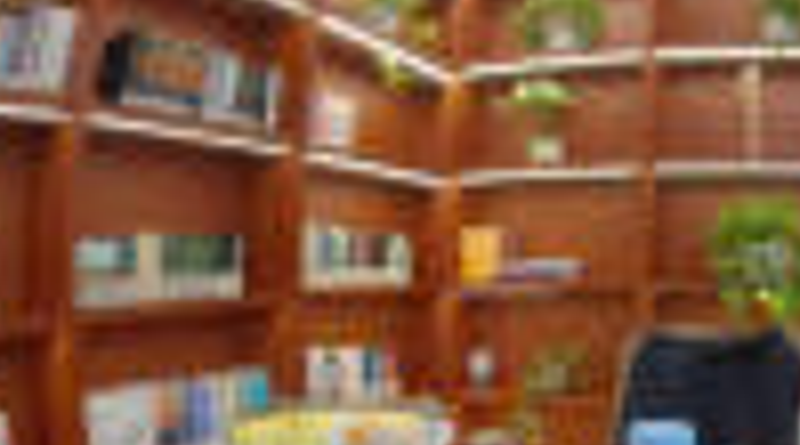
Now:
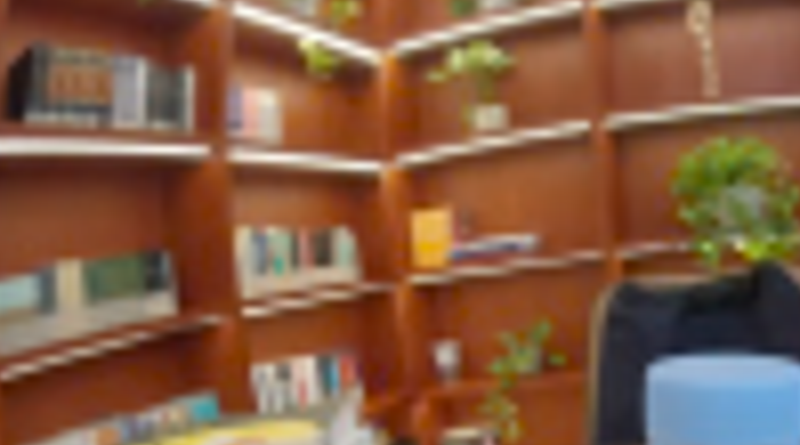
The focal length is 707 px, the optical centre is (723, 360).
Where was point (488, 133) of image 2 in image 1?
[544, 164]
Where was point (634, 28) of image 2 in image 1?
[689, 83]
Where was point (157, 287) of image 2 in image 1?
[227, 267]
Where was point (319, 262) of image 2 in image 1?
[374, 264]
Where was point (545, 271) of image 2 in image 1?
[582, 299]
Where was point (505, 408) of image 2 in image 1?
[529, 420]
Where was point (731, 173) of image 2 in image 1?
[762, 231]
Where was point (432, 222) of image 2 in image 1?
[482, 239]
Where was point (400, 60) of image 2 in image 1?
[468, 84]
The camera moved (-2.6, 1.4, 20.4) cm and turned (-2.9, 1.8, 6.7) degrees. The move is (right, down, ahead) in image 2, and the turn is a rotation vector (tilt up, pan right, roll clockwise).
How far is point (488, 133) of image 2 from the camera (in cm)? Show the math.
In image 1: (544, 164)
Lens distortion: too large to triangulate
Estimated depth ≈ 228.2 cm
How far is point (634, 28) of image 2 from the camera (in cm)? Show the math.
In image 1: (689, 83)
Lens distortion: too large to triangulate
Estimated depth ≈ 228.6 cm
